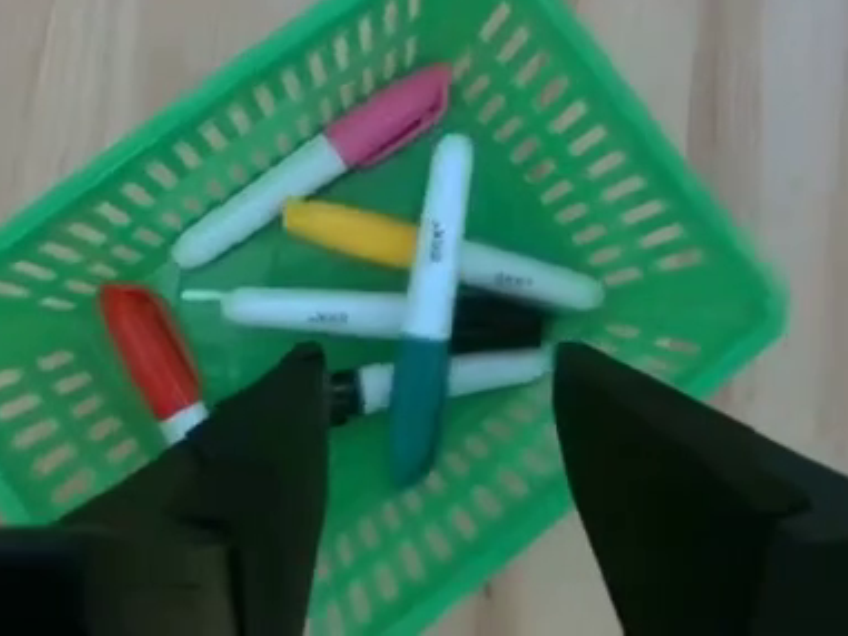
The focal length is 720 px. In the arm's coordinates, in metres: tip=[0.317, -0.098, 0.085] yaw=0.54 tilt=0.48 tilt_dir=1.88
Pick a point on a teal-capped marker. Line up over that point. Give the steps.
Teal-capped marker: at (421, 330)
Going straight down, the gripper lands at: (376, 354)
Error right in the image ≈ 0.009 m
Error up in the image ≈ 0.006 m
Image right, in the arm's axes = (cos(yaw), sin(yaw)) = (cos(0.54), sin(0.54)) = (0.858, 0.514)
Image up, in the arm's axes = (-sin(yaw), cos(yaw)) = (-0.514, 0.858)
Move = error right * image right + error up * image up = 0.009 * (0.858, 0.514) + 0.006 * (-0.514, 0.858) = (0.005, 0.010) m
Goal = tip + move = (0.317, -0.098) + (0.005, 0.010) = (0.322, -0.088) m
Length of the move = sqrt(0.005^2 + 0.010^2) = 0.011 m
Lined up already (within 0.02 m)? 0.011 < 0.02, so yes
